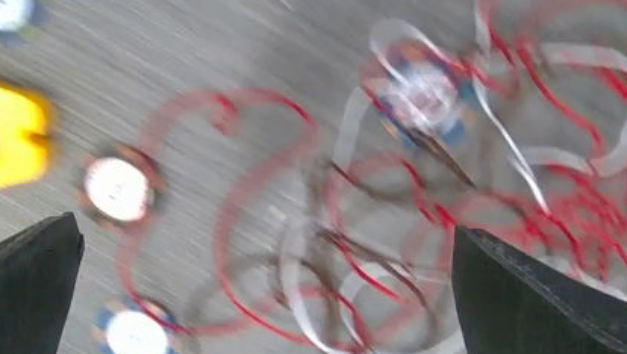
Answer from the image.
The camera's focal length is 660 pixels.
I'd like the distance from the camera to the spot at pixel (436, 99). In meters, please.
0.276
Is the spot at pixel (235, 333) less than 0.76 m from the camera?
yes
